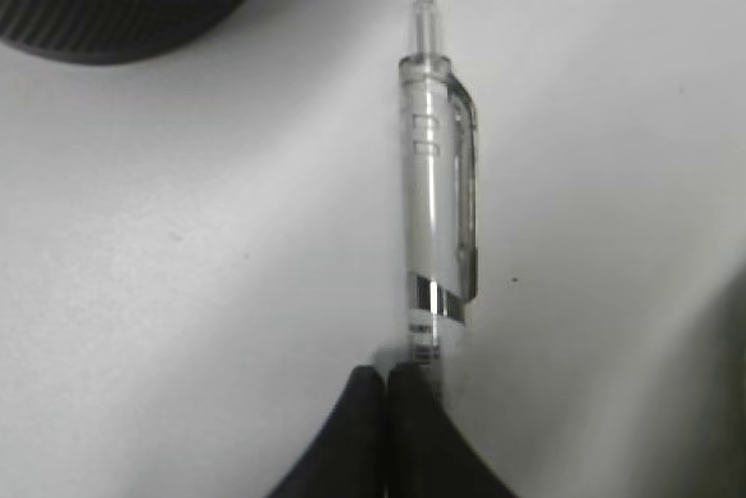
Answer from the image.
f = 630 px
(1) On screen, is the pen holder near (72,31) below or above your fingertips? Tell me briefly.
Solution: In the image, the pen holder near (72,31) is above the fingertips.
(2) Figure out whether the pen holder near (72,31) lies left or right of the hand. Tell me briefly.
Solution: Left.
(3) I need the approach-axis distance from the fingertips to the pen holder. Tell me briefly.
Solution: Close to 0.013 meters.
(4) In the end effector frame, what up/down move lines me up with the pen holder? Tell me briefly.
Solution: Estimate: 0.068 meters up.
